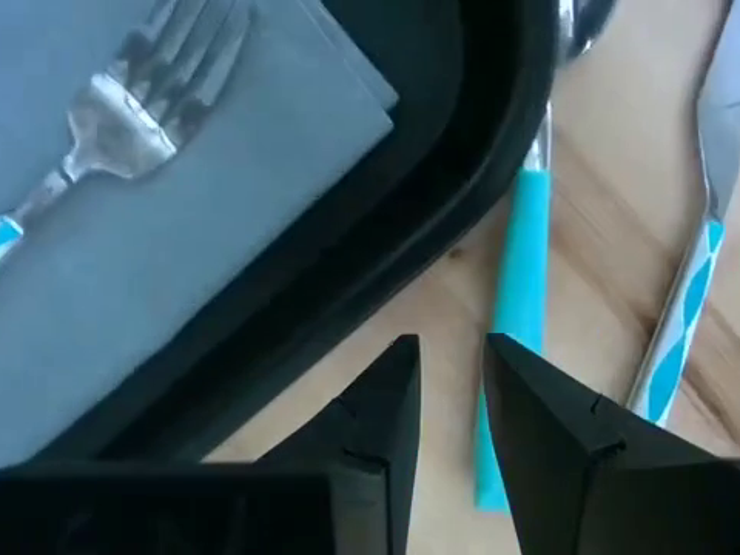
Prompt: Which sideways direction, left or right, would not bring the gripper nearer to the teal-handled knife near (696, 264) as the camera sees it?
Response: left

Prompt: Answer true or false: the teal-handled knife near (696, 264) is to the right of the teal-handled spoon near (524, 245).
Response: true

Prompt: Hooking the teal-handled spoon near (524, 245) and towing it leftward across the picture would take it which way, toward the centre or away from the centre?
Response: toward the centre

